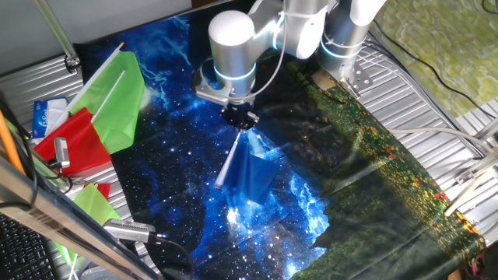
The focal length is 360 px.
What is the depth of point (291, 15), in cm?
75.7
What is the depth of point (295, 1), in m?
0.731
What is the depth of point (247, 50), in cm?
76.2
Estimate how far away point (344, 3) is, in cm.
92.5
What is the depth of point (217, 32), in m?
0.711
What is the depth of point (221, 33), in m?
0.708
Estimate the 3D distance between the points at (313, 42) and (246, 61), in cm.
15.1
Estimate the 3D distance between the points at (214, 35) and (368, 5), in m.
0.424
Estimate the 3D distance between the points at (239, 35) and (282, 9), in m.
0.144
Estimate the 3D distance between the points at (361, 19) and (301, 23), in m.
0.272
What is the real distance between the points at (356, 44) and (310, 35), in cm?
33.0
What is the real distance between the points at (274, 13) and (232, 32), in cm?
13.2
